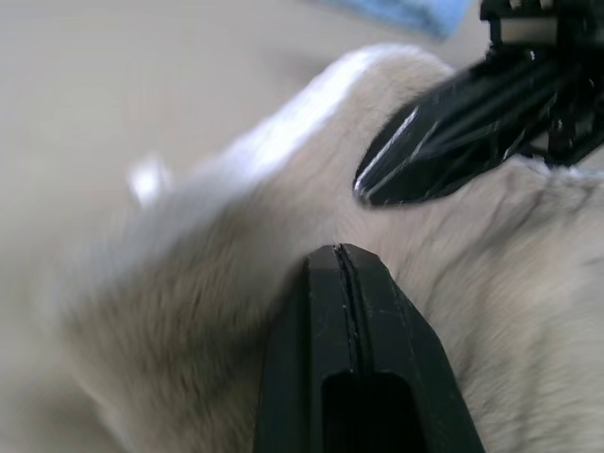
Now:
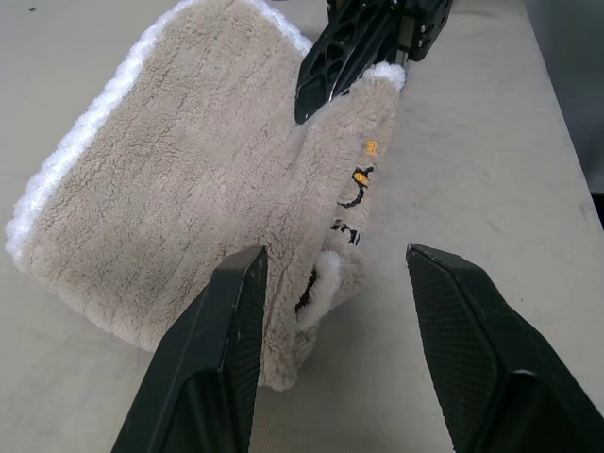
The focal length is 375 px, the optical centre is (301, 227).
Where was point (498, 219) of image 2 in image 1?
out of view
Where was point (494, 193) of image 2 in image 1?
out of view
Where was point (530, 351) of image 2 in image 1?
on the gripper
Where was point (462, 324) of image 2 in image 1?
on the gripper
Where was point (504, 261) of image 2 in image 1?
out of view
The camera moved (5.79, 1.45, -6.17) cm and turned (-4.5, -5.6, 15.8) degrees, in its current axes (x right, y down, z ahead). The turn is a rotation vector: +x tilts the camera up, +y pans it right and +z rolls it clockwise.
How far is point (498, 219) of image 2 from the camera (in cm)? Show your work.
Match in image 1: out of view, so can't triangulate
Depth by eye ≈ 16.5 cm
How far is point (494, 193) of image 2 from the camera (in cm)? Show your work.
Match in image 1: out of view, so can't triangulate
Depth by eye ≈ 17.4 cm
